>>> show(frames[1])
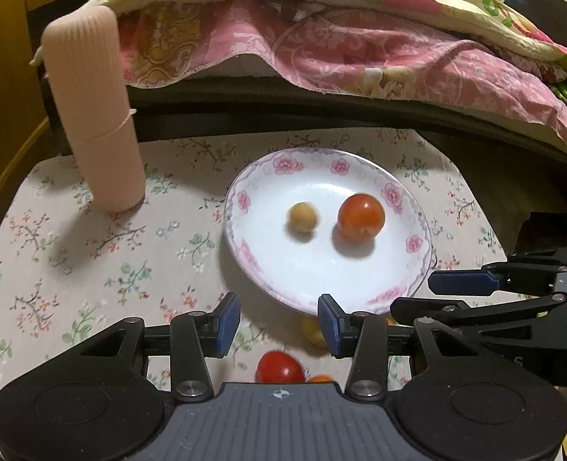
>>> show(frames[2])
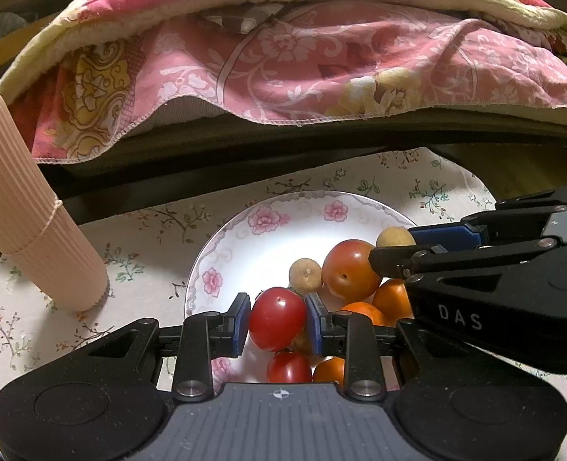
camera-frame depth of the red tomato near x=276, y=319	0.143 meters
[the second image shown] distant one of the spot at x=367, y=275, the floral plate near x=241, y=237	the floral plate near x=241, y=237
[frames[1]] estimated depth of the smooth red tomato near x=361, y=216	0.243 meters
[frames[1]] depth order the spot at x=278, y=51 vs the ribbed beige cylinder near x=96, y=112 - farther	the spot at x=278, y=51
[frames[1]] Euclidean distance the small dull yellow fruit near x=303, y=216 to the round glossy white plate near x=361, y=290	0.080 meters
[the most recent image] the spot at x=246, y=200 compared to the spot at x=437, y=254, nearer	the spot at x=437, y=254
